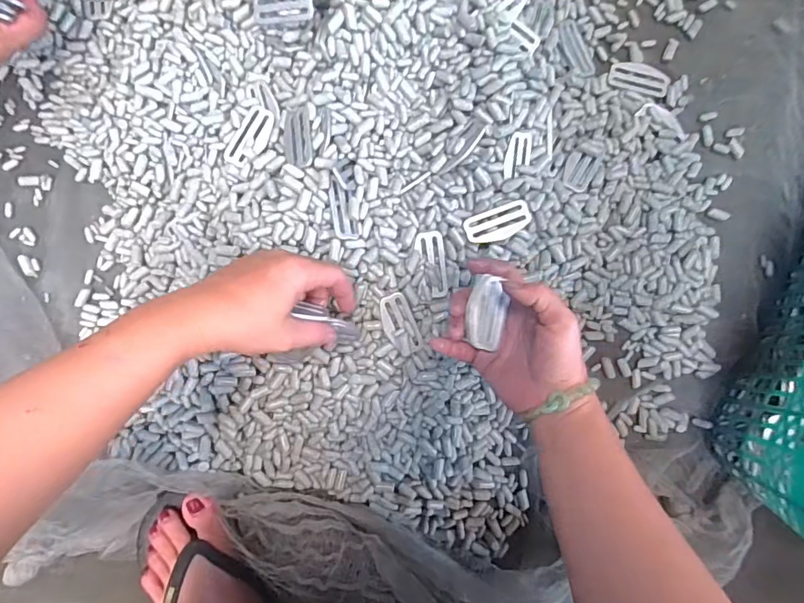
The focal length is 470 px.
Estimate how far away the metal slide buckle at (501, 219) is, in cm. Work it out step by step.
Endpoints: (466, 236), (531, 212)
Physical span ≈ 6.2 cm
Span in the image = sqrt((531 - 466)^2 + (236 - 212)^2) = 69 px
Depth = focal length * physical span / span in the image = 470 * 6.2 / 69 = 42.2 cm
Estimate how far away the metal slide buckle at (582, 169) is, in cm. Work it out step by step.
Endpoints: (588, 155), (570, 189)
Physical span ≈ 3.8 cm
Span in the image = sqrt((588 - 570)^2 + (189 - 155)^2) = 38 px
Depth = focal length * physical span / span in the image = 470 * 3.8 / 38 = 47.0 cm
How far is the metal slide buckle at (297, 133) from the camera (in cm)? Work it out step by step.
Endpoints: (294, 109), (300, 168)
Physical span ≈ 5.2 cm
Span in the image = sqrt((300 - 294)^2 + (168 - 109)^2) = 59 px
Depth = focal length * physical span / span in the image = 470 * 5.2 / 59 = 41.4 cm
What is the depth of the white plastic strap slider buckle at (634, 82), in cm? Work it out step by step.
Endpoints: (609, 70), (668, 86)
Physical span ≈ 6.2 cm
Span in the image = sqrt((668 - 609)^2 + (86 - 70)^2) = 61 px
Depth = focal length * physical span / span in the image = 470 * 6.2 / 61 = 47.8 cm
